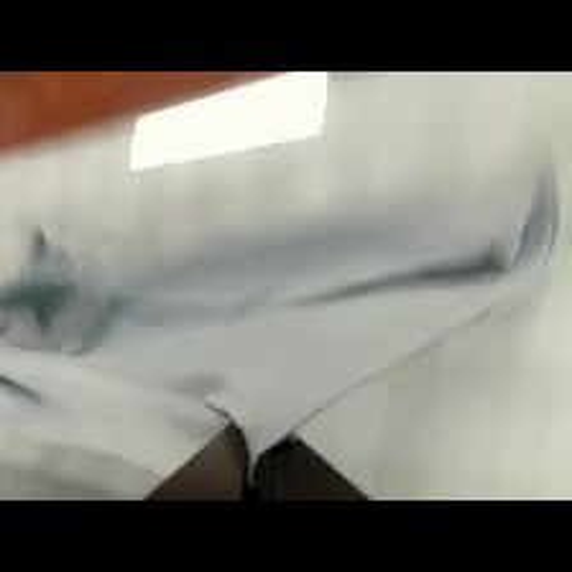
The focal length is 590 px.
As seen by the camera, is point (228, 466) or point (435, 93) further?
point (435, 93)

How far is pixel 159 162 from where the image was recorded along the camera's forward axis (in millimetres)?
497

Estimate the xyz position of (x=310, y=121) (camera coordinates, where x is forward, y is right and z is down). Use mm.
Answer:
(463, 49, -155)

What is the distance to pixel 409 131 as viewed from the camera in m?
0.440

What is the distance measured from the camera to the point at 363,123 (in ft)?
1.478

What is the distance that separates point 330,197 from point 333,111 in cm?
7.2

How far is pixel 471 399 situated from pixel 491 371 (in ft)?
0.083

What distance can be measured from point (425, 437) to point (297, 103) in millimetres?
281

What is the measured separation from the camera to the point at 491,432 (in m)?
0.425

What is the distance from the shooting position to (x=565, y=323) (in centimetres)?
41.3

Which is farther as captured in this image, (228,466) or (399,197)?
(399,197)

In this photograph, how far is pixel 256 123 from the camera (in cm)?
47.5

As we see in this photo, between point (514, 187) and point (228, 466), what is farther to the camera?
point (514, 187)

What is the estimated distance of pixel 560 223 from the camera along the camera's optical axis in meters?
0.416

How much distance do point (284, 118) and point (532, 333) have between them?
0.249 m

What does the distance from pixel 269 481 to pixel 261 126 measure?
1.210ft

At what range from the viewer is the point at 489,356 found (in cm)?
43.3

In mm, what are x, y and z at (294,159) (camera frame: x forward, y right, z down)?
(461, 37, -125)

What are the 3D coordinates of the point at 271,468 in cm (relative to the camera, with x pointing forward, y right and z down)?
(16.0, 0.6, 4.1)

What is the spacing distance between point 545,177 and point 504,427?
7.09 inches

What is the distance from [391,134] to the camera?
443 mm
